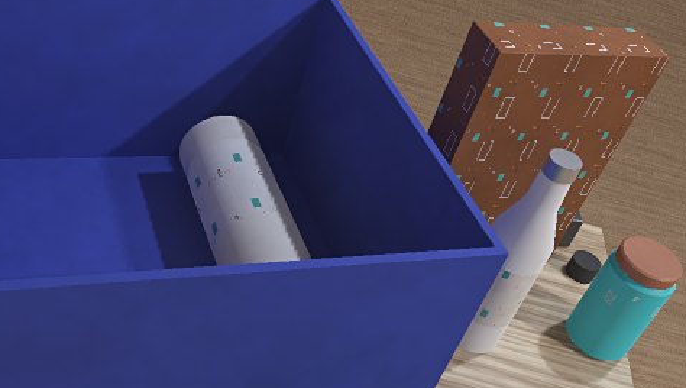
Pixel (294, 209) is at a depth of 0.97 meters.
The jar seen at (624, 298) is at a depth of 0.87 meters.
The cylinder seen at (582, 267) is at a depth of 1.00 meters.
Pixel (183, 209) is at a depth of 0.92 meters.
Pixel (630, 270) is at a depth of 0.86 meters.
